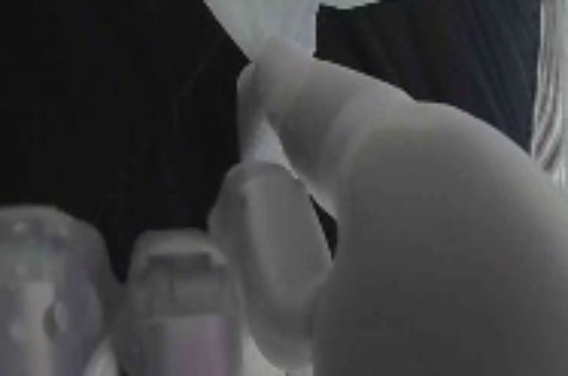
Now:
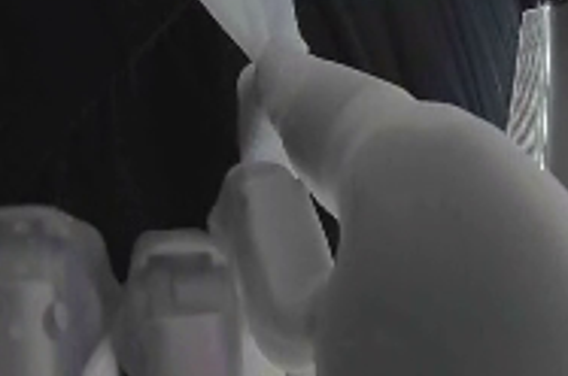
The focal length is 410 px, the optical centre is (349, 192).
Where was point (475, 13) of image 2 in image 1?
[494, 3]
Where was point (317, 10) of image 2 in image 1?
[339, 24]
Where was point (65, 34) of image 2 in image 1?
[109, 89]
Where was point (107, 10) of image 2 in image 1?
[146, 60]
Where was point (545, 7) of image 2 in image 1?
out of view
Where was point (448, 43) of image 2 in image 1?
[469, 38]
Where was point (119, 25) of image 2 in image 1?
[159, 73]
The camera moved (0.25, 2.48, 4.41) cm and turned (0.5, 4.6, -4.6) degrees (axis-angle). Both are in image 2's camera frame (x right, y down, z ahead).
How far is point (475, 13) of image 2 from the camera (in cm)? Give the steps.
Match in image 1: (494, 3)
Lens distortion: too large to triangulate
Estimated depth ≈ 188.5 cm
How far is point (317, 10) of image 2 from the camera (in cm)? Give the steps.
Match in image 1: (339, 24)
Lens distortion: too large to triangulate
Estimated depth ≈ 95.2 cm
